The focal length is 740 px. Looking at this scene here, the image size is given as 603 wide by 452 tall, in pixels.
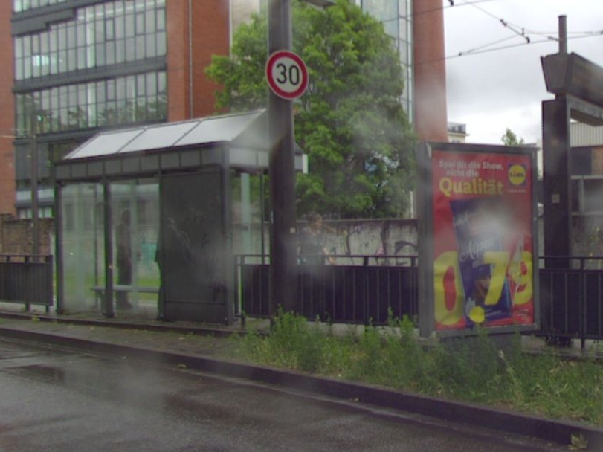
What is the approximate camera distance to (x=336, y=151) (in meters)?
35.0

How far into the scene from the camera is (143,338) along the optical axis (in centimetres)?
1116

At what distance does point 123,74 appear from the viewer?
41.9 m

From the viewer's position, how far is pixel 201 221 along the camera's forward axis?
11213 mm

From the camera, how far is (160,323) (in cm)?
1188

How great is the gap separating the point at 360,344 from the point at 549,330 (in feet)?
7.68

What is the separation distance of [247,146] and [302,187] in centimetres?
2031

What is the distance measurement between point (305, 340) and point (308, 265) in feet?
11.2

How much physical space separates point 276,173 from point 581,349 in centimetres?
636

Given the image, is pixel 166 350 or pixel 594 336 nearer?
pixel 594 336

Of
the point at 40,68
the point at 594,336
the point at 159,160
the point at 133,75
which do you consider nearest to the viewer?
the point at 594,336

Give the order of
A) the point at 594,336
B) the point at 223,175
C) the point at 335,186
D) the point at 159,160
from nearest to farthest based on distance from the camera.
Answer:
the point at 594,336 < the point at 223,175 < the point at 159,160 < the point at 335,186

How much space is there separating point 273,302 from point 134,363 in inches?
75.6

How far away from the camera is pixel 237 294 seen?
10.7 metres

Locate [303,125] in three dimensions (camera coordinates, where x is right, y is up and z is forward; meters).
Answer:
(0.17, 4.27, 32.89)

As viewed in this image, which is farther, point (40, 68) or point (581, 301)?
point (40, 68)

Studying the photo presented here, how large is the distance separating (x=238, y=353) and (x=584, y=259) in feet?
13.5

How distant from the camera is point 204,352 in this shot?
9510mm

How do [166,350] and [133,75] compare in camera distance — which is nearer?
[166,350]

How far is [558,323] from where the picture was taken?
7.58 metres

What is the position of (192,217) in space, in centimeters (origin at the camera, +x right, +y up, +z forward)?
(-153, 12, 1130)

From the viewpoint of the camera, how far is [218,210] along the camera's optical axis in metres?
11.0

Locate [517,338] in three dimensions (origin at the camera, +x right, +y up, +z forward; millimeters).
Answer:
(2162, -1108, 7208)
